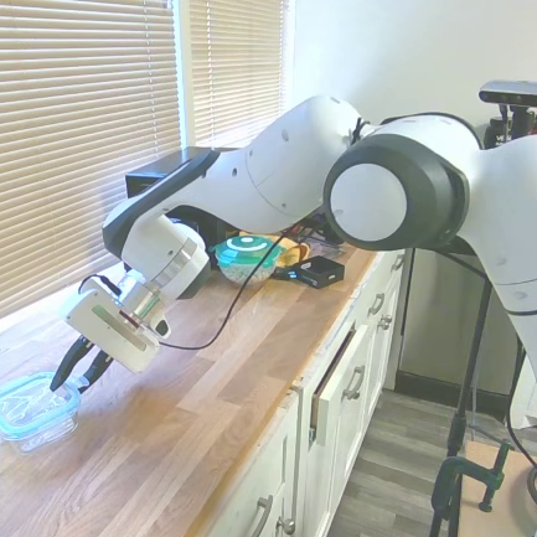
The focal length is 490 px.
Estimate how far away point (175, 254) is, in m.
0.730
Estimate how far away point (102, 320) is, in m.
0.802
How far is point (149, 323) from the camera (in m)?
0.835
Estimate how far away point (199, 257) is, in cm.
74.8
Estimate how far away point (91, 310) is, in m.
0.784
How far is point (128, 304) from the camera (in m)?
0.806
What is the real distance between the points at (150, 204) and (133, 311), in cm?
21.0
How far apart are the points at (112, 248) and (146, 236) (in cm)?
5.8
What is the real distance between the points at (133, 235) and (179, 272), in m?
0.087
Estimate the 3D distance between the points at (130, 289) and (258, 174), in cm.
33.5
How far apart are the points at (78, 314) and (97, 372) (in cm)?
12.1
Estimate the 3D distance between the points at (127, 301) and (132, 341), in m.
0.083
